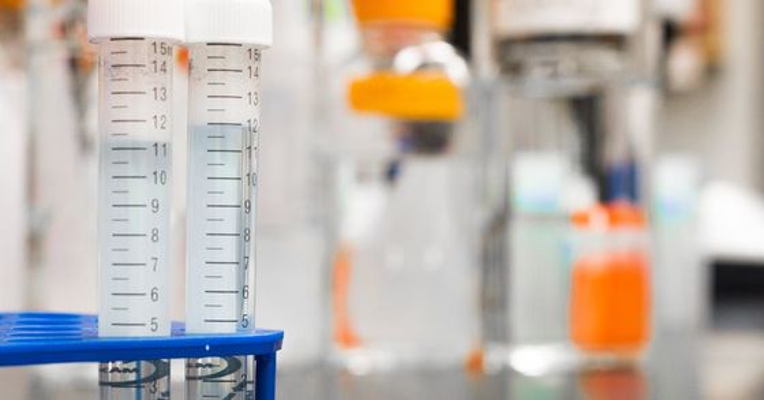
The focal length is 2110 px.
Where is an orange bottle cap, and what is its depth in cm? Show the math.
Location: (407, 96)
Edges: (349, 92), (463, 100)
Apparent size = sqrt((463 - 349)^2 + (100 - 92)^2) = 114 px
Real size: about 5.5 cm
Distance from the camera = focal length * real size / apparent size = 2110 * 5.5 / 114 = 101.8 cm
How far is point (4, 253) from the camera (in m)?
0.99
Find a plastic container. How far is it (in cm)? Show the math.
Location: (610, 283)
Edges: (610, 205), (610, 358)
Apparent size = 358 - 205 = 153 px
Real size: about 8.1 cm
Distance from the camera = focal length * real size / apparent size = 2110 * 8.1 / 153 = 111.7 cm
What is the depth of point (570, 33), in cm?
108.0
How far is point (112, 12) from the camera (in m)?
0.73
